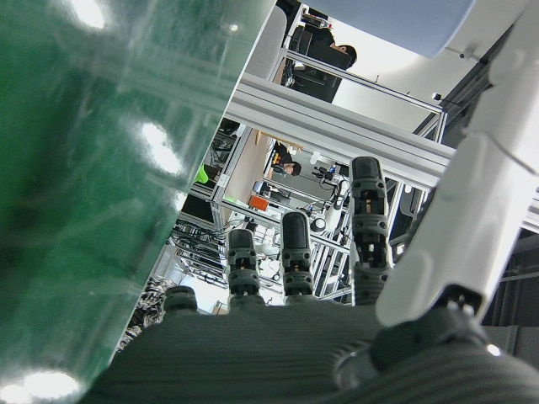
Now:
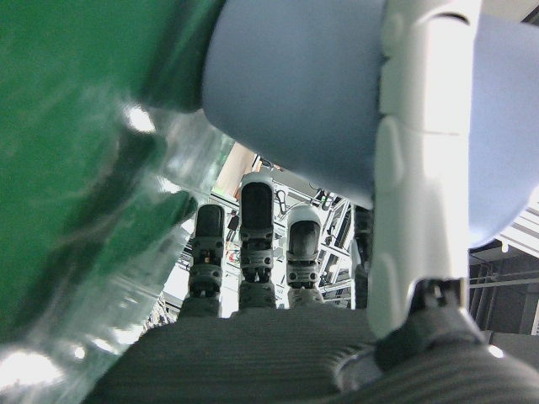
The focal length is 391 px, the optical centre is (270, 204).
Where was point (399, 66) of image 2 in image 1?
moved
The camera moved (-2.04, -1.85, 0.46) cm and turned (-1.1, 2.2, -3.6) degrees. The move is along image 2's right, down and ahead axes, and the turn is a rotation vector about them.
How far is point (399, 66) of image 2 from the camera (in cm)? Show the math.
Match in image 1: it moved, so can't triangulate
Depth by eye ≈ 7.2 cm
